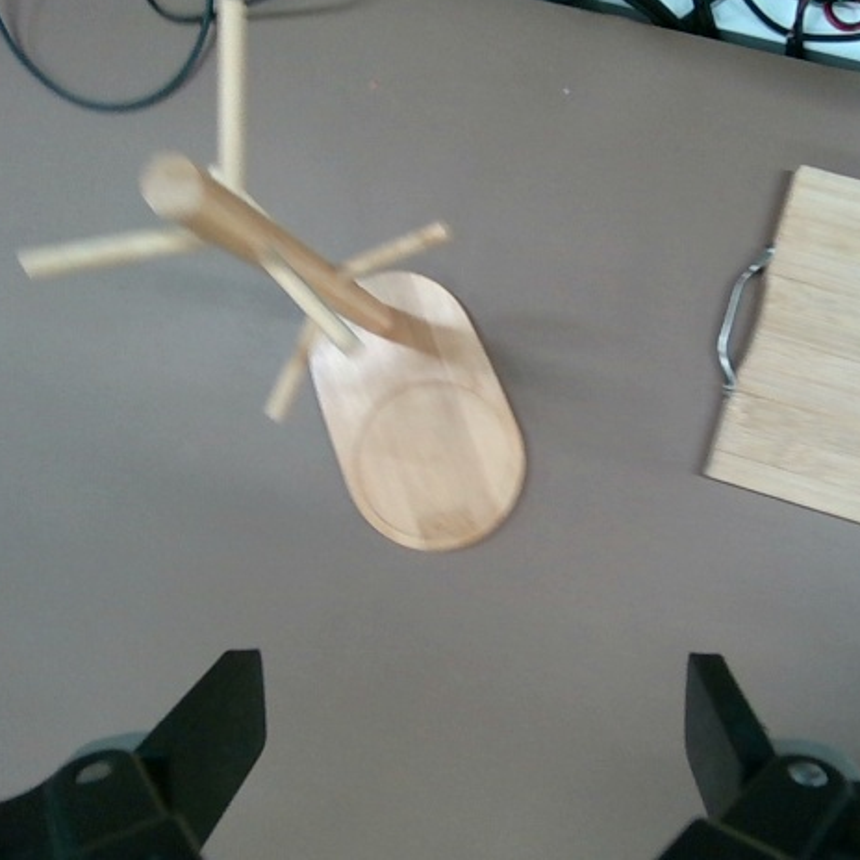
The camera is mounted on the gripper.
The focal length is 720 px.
the bamboo cutting board seen at (799, 438) left/right of gripper: right
Up/down (gripper camera) from the tool axis to the bamboo cutting board seen at (799, 438): up
jaw tips to the bamboo cutting board seen at (799, 438) forward along the gripper's pointing direction: 356 millimeters
